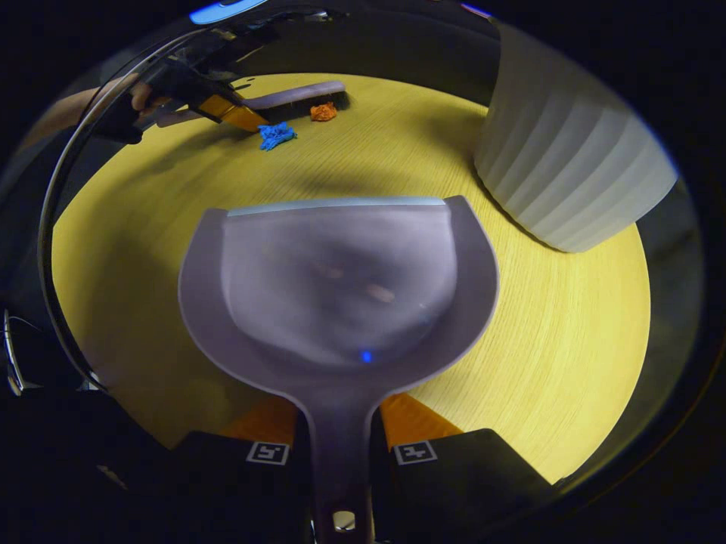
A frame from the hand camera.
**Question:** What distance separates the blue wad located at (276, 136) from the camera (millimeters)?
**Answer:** approximately 220 millimetres

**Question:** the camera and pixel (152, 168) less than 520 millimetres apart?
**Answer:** yes

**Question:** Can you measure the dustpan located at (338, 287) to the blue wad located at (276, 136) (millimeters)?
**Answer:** approximately 211 millimetres

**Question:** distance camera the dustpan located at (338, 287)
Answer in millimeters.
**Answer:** approximately 161 millimetres

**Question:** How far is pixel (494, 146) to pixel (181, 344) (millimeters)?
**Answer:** approximately 332 millimetres

